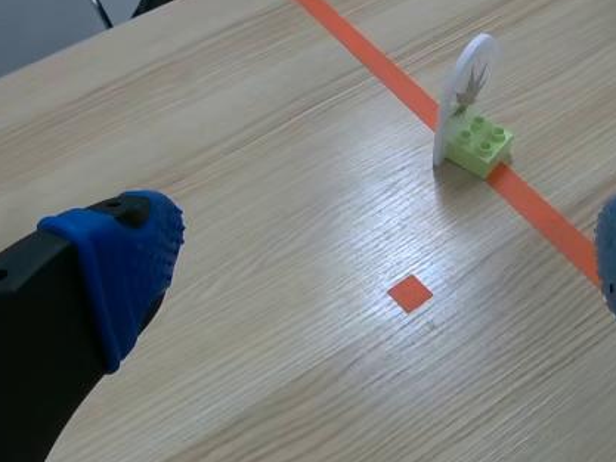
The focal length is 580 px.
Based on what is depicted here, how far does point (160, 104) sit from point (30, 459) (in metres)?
0.428

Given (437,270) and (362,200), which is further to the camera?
(362,200)

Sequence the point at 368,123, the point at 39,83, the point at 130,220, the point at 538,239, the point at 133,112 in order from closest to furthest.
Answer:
the point at 130,220
the point at 538,239
the point at 368,123
the point at 133,112
the point at 39,83

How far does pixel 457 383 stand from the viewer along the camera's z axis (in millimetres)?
322

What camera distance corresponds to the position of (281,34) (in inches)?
19.85

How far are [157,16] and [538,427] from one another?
0.472 meters

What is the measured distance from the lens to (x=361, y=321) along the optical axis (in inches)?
13.82

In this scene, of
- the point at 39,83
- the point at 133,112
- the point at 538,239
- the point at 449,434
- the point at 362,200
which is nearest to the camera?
the point at 449,434

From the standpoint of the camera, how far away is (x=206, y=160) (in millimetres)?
440

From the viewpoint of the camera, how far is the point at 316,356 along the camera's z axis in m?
0.345

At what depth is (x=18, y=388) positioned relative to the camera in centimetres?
8.0

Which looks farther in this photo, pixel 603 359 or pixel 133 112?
pixel 133 112

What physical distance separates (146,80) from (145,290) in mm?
432

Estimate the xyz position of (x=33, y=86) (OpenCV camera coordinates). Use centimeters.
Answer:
(-24.2, -12.8, 51.7)

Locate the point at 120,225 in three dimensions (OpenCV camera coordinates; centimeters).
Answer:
(-3.1, -0.1, 9.7)

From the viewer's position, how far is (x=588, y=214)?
0.362 meters

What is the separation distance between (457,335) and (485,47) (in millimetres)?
173

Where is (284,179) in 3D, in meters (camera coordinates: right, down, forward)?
(-0.017, -0.038, 0.418)

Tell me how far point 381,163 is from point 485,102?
9.5 centimetres

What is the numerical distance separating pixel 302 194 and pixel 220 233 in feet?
0.204

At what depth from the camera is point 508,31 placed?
462mm

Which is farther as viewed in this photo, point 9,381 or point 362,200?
point 362,200

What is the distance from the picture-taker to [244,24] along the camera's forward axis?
20.46 inches
